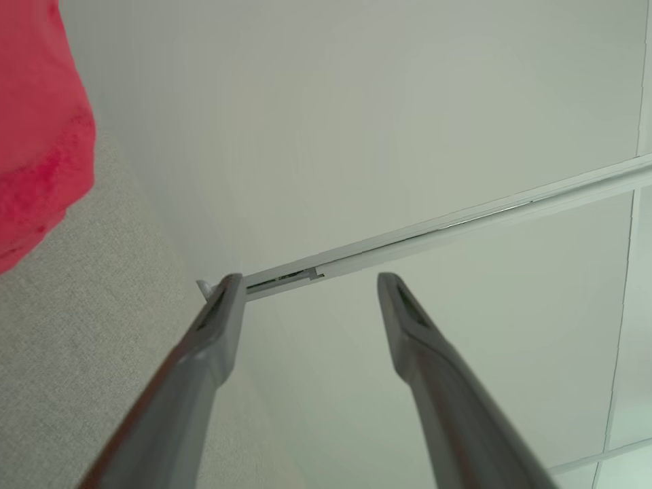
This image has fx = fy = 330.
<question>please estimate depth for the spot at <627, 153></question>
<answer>It's roughly 74.3 centimeters from the lens.</answer>
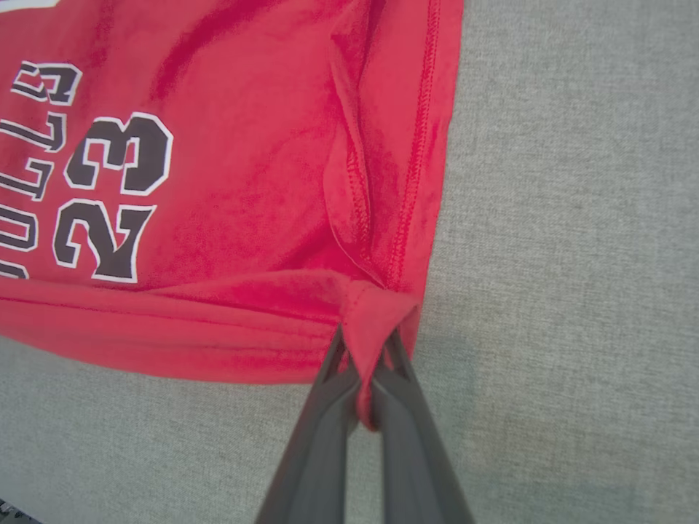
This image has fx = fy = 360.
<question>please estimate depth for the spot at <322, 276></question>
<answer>It's roughly 14.1 centimeters from the lens.</answer>
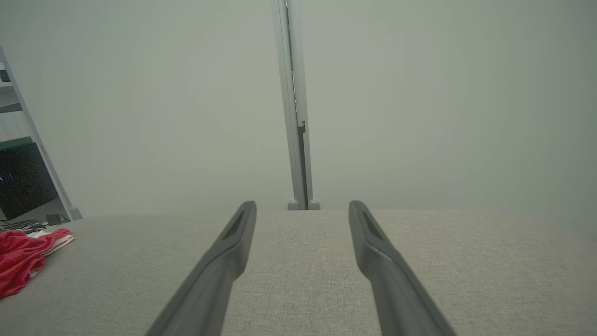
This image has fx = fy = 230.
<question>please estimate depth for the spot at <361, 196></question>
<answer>It's roughly 74.5 centimeters from the lens.</answer>
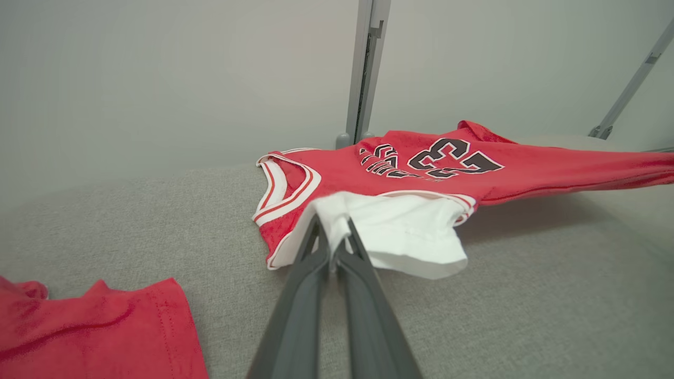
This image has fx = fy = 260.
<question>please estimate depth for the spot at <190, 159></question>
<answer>It's roughly 62.2 centimeters from the lens.</answer>
